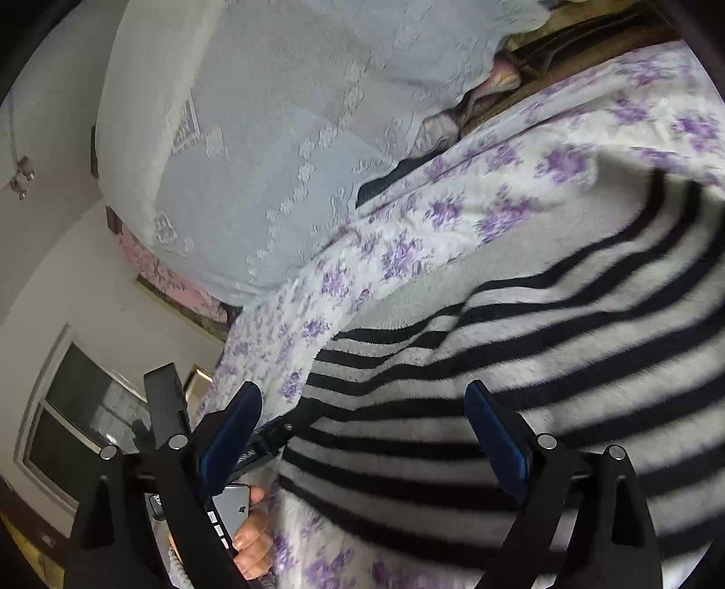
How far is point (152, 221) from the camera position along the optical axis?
802 millimetres

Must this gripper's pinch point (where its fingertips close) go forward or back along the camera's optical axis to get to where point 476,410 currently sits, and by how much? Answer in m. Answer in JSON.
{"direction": "back", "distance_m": 0.030}

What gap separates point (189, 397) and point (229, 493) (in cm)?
165.2

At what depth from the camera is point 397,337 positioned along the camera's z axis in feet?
0.837

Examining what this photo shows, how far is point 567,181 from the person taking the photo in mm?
172

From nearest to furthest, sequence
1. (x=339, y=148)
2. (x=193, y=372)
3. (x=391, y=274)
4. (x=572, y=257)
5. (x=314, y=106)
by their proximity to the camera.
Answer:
(x=572, y=257) → (x=391, y=274) → (x=314, y=106) → (x=339, y=148) → (x=193, y=372)

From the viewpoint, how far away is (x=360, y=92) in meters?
0.406

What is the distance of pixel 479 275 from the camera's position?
0.205 meters

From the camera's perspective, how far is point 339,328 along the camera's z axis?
1.318 ft

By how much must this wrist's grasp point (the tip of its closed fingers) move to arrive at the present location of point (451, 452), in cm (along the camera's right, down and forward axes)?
(4.5, 4.1, 0.2)

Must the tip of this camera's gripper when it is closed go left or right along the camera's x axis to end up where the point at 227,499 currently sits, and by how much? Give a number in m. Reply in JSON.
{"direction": "left", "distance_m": 0.107}

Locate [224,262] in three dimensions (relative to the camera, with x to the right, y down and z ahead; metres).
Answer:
(-0.508, -0.164, 0.902)

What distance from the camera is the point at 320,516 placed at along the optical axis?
0.596ft

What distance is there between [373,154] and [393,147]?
5.0 cm

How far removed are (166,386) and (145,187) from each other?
0.955 m

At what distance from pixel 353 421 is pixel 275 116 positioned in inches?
24.13

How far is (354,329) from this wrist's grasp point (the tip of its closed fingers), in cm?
17.0

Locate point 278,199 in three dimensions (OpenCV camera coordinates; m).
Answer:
(-0.227, -0.284, 0.664)

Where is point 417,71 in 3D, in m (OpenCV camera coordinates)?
(0.087, -0.397, 0.335)

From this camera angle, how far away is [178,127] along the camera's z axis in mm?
518

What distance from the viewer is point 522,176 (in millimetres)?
214

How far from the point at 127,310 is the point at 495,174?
199.2 centimetres

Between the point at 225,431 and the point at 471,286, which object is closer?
the point at 225,431

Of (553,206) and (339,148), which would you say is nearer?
(553,206)

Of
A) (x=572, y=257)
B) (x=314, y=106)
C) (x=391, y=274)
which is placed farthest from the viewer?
(x=314, y=106)

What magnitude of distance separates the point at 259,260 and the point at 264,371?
1.495ft

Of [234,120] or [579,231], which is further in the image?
[234,120]
